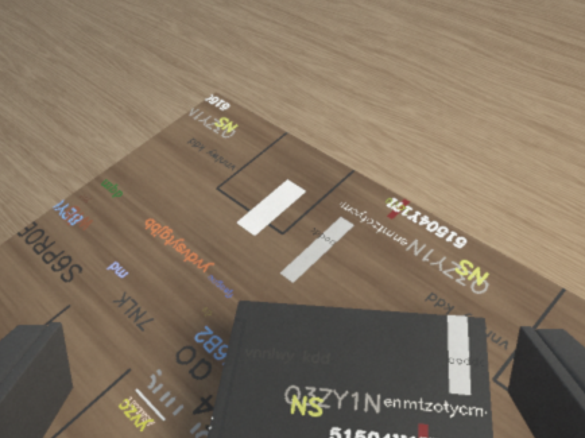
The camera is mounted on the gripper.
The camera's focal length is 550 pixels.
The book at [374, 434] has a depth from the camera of 23.5 cm.
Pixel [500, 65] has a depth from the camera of 184.9 cm.
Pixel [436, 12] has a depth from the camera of 208.4 cm.
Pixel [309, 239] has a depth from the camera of 34.2 cm.
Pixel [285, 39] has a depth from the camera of 208.0 cm.
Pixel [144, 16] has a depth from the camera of 229.6 cm.
